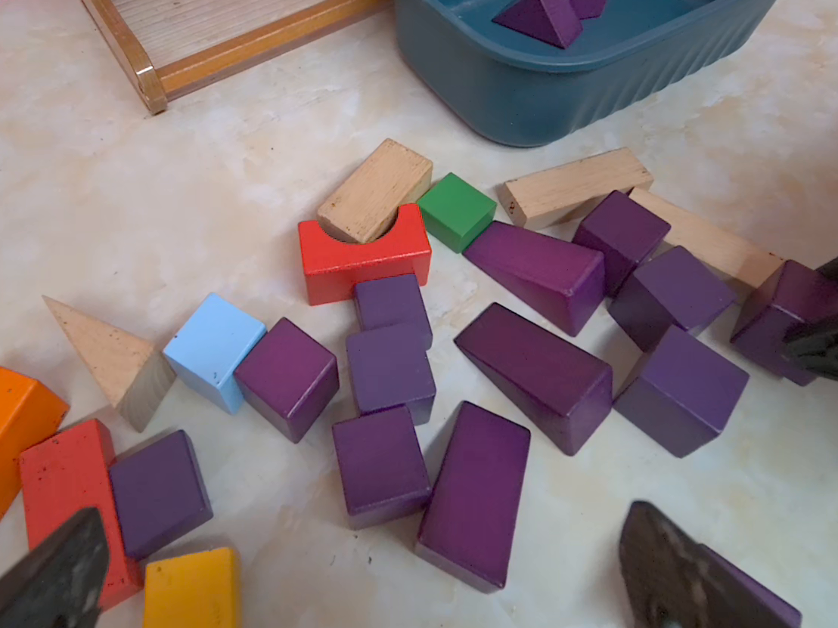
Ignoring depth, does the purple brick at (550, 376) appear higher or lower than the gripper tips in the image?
higher
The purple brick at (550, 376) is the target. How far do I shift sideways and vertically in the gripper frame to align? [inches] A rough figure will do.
3 inches to the right / 2 inches down
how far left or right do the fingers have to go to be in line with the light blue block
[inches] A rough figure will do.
2 inches to the left
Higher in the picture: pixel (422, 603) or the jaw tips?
the jaw tips
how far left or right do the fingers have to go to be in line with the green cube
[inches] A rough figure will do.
2 inches to the right
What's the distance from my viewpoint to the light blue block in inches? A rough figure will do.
8 inches
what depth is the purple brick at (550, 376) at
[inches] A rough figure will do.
8 inches
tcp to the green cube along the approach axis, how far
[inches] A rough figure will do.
7 inches
